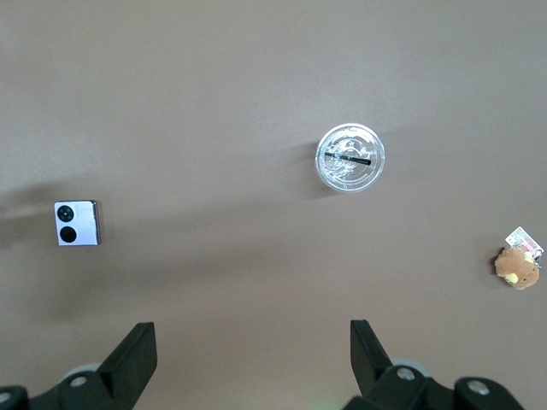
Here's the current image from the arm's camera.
depth reading for the cup @ column 350, row 158 (m): 0.466
true width of the phone @ column 78, row 223 (m): 0.081
Euclidean distance the cup @ column 350, row 158 to the phone @ column 78, row 223 (m): 0.511
the phone @ column 78, row 223 z distance from camera (m): 0.618
